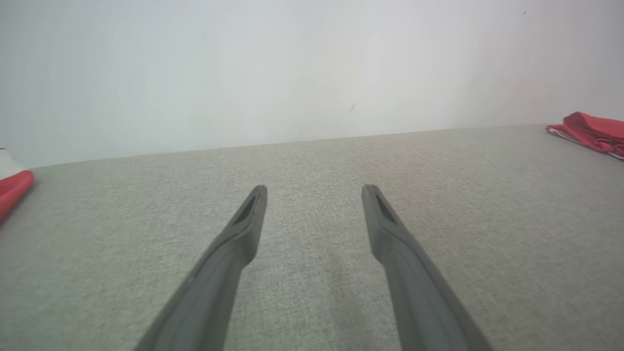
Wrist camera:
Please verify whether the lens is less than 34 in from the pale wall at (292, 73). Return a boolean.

true

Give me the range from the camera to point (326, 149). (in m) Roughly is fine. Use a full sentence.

The z-distance from the camera to point (326, 149) is 0.29 m.

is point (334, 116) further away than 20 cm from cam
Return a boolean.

true

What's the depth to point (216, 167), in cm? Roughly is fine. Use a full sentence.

Point (216, 167) lies at roughly 24 cm from the camera.

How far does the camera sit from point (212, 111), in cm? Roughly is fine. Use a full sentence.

Looking through the camera, point (212, 111) is about 43 cm away.

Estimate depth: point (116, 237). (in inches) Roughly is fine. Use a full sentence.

Point (116, 237) has a depth from the camera of 6 in.

